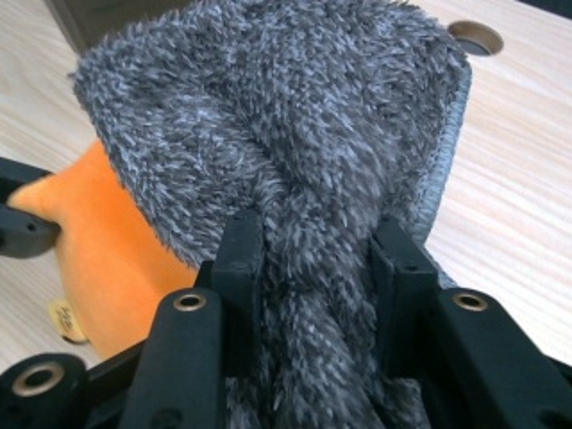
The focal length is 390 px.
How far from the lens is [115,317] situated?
11.3cm

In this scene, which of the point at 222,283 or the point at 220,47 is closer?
the point at 222,283

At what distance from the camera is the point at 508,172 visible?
264 mm

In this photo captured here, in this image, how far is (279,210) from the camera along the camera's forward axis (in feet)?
0.310

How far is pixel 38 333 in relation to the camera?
18.8cm

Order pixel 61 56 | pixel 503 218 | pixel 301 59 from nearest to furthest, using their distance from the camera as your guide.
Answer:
pixel 301 59 → pixel 503 218 → pixel 61 56

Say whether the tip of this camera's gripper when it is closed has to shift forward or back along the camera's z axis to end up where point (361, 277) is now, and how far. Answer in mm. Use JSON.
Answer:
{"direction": "back", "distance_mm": 27}

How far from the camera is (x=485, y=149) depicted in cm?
27.4

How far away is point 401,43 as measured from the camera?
127 mm

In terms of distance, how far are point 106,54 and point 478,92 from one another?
281mm

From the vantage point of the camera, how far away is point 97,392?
0.060 metres

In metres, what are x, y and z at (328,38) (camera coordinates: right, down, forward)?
(0.013, -0.055, 0.122)

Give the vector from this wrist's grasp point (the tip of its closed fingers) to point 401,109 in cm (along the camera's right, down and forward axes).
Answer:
(2.9, -3.8, 0.6)

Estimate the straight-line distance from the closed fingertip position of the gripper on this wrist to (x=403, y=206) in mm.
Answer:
31

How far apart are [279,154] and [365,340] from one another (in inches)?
1.96

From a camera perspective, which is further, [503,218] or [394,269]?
[503,218]

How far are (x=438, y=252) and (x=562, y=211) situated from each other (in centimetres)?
9.2

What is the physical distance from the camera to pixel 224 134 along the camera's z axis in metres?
0.109

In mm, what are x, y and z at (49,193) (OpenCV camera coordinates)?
(-79, -7, 127)

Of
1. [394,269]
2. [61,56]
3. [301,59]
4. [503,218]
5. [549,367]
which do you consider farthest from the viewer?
[61,56]

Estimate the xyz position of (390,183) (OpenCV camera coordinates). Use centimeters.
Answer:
(2.6, -0.8, 9.9)

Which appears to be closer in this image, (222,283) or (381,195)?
(222,283)

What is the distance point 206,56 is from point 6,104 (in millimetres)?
223

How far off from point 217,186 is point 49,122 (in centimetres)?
22.2

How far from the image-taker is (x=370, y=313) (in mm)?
84

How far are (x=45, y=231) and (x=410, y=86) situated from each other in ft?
0.416

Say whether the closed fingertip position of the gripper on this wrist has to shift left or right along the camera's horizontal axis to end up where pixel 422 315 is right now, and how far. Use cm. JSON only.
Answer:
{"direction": "right", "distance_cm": 2.1}
